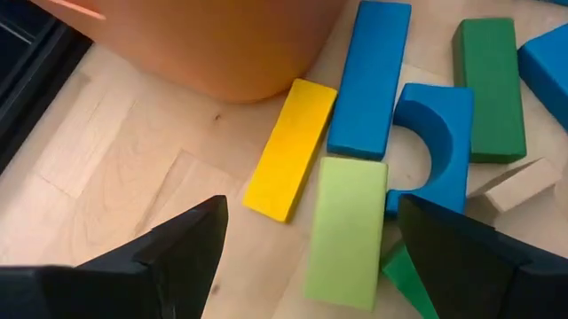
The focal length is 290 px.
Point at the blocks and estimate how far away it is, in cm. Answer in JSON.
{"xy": [288, 148], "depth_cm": 15.0}
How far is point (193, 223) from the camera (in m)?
0.080
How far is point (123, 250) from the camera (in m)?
0.065
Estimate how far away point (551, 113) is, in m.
0.144
